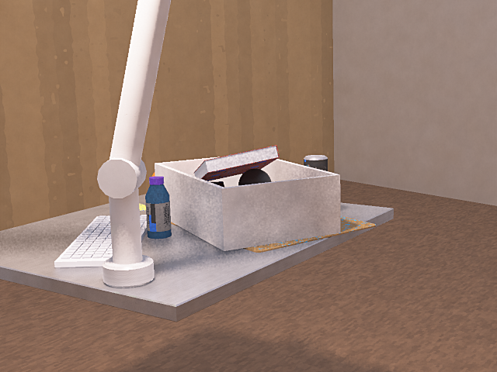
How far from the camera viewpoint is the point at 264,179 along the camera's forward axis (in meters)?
1.64

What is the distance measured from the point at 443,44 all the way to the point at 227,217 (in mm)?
4075

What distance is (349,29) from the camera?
578.0cm

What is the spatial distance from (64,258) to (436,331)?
6.123 ft

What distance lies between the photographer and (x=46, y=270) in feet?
4.39

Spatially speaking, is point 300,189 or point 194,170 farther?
point 194,170

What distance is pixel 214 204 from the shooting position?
1.44 m

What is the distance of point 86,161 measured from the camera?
4773 millimetres

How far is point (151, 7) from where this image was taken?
3.792ft

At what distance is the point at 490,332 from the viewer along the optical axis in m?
2.82

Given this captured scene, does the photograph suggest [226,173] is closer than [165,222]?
No

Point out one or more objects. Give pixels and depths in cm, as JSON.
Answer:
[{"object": "bottle", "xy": [158, 209], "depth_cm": 152.7}]

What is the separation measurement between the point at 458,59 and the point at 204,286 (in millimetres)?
4208

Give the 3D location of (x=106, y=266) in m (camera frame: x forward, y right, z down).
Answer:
(1.236, -0.232, 0.132)

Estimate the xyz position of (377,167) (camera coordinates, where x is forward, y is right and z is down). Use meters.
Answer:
(5.744, 0.985, -0.145)

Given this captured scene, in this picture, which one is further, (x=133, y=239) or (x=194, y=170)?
(x=194, y=170)

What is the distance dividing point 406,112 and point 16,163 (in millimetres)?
2728

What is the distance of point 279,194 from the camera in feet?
4.78
